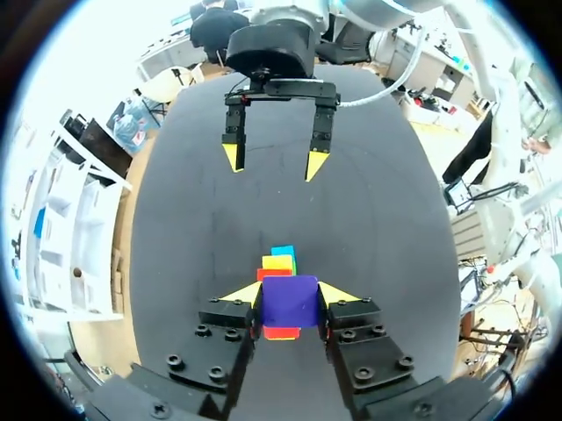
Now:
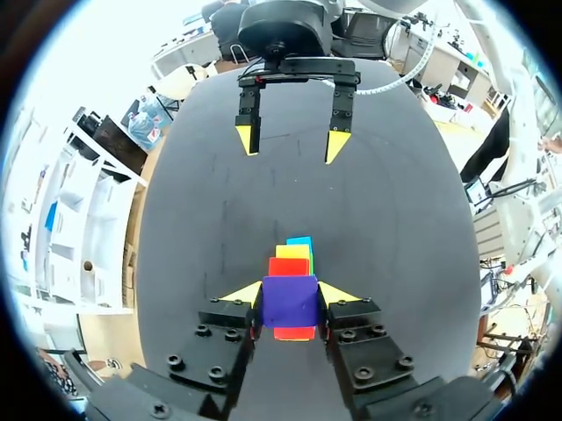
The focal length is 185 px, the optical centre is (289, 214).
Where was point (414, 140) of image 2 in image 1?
[393, 150]
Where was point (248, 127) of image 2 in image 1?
[234, 146]
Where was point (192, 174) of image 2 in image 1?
[181, 185]
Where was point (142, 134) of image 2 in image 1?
[127, 137]
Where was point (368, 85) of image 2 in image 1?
[350, 97]
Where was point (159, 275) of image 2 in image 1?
[152, 283]
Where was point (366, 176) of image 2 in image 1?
[345, 187]
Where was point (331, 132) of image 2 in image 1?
[311, 153]
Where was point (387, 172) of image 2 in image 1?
[366, 182]
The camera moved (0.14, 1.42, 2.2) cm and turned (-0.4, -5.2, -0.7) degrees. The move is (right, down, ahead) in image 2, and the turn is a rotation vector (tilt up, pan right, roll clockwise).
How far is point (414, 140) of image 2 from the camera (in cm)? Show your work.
In image 1: (393, 150)
Lens distortion: too large to triangulate
Depth by eye ≈ 29.7 cm
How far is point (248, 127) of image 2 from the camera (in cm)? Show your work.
In image 1: (234, 146)
Lens distortion: too large to triangulate
Depth by eye ≈ 19.2 cm
